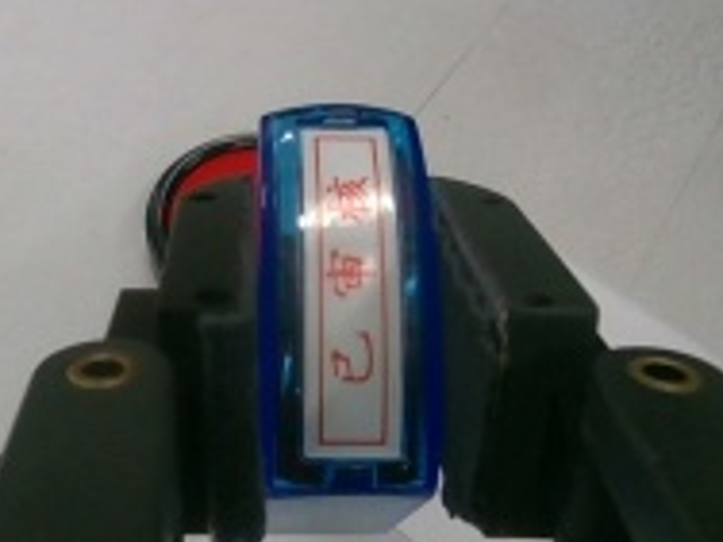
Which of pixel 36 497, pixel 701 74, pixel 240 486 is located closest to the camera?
pixel 36 497

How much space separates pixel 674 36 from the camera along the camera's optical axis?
0.351 meters

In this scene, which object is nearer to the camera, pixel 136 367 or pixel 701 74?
pixel 136 367

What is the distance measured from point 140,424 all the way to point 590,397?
4.3cm

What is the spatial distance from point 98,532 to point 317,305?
0.043 meters

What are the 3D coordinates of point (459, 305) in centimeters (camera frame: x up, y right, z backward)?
(-0.4, 1.1, -9.6)

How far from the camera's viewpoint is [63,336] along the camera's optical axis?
22.8 centimetres

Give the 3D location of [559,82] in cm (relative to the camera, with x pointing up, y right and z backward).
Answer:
(6.9, 7.2, -32.3)

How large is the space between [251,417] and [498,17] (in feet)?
0.928

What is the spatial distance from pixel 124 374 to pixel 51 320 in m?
0.167

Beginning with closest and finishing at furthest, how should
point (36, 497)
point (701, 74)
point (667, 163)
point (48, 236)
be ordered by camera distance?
point (36, 497)
point (48, 236)
point (667, 163)
point (701, 74)

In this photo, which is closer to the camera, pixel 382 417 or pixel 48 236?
pixel 382 417

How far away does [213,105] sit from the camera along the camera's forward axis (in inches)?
11.24

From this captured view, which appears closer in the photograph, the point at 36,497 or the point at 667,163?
the point at 36,497

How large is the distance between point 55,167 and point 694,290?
0.684 feet

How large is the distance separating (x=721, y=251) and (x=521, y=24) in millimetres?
116

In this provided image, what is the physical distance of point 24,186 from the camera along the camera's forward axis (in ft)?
0.832

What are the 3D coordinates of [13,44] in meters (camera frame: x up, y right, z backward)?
(0.079, -0.122, -0.285)

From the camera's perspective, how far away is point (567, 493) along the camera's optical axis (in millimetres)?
87

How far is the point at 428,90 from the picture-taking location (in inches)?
12.16

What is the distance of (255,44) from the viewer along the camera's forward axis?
305mm

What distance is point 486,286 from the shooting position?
0.090 metres

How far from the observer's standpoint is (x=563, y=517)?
8.8 cm
